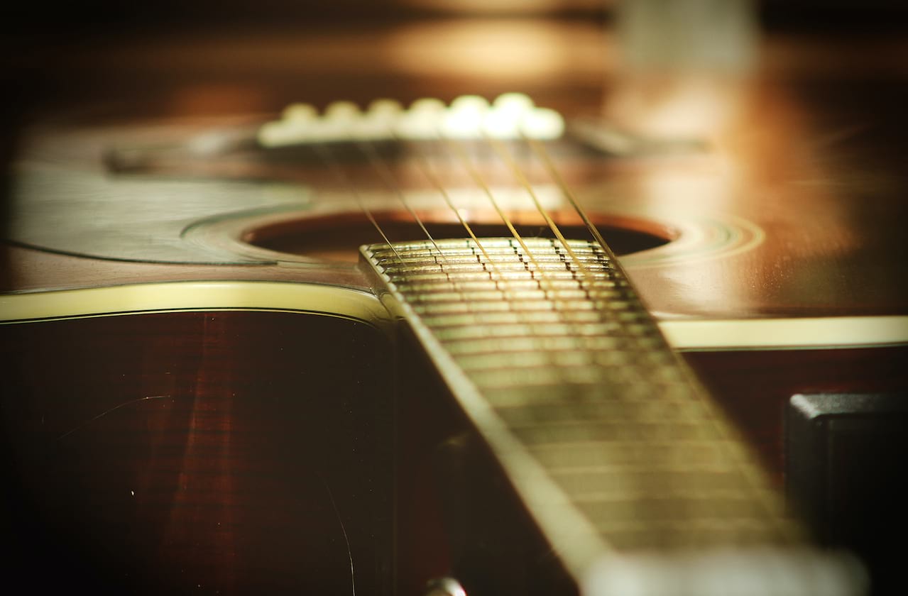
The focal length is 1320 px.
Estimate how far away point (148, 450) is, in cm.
25.1
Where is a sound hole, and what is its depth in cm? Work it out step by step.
Location: (404, 227)
Edges: (241, 238), (669, 230)
Apparent size = √((669 − 241)² + (238 − 230)²) = 428 px
Physical size ≈ 10.0 cm
Depth = focal length × physical size ÷ apparent size = 1320 × 10.0 ÷ 428 = 30.8 cm
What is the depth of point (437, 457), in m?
0.244
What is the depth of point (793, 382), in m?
0.235
